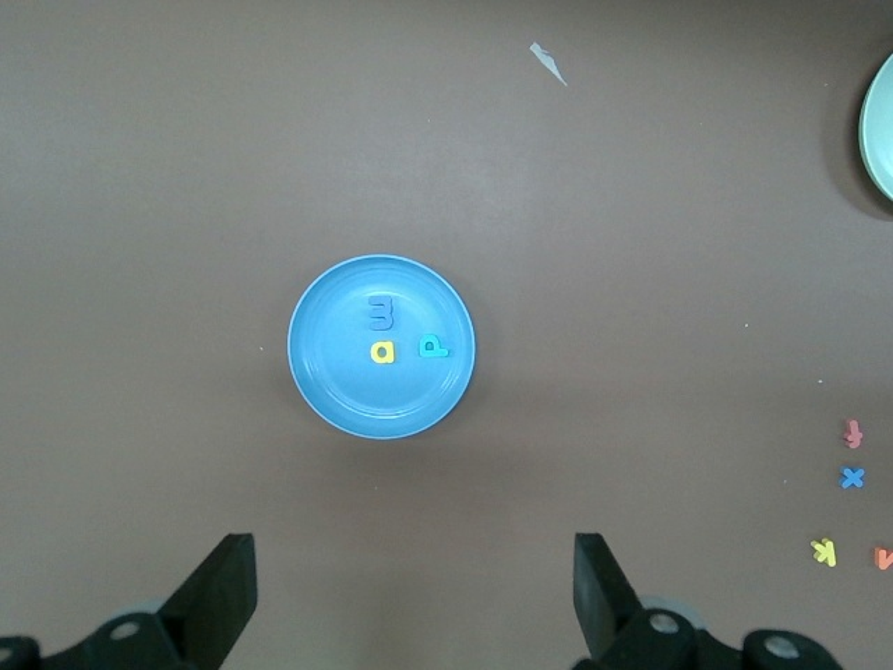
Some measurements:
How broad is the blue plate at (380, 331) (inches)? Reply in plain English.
The blue plate at (380, 331) has a width of 7.8in.
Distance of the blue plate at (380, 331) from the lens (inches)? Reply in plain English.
The blue plate at (380, 331) lies at roughly 23.0in from the camera.
